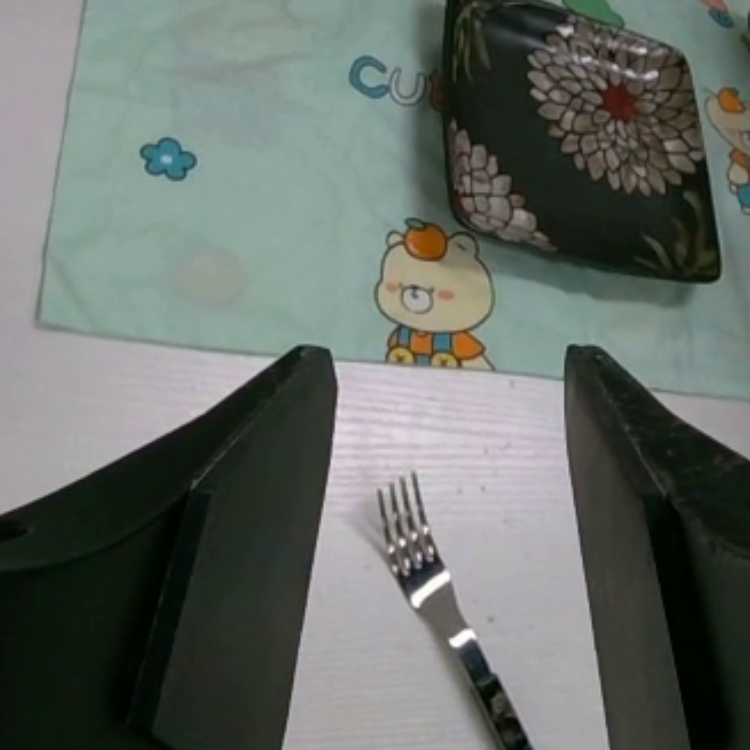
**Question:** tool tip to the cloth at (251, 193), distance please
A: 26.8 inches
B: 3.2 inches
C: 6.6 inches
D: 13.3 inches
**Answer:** D

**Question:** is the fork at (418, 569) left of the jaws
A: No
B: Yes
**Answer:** B

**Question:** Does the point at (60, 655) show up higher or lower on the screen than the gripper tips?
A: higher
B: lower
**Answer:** B

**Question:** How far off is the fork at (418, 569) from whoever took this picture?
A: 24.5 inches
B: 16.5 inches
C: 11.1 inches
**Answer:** B

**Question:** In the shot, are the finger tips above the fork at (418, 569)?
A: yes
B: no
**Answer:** A

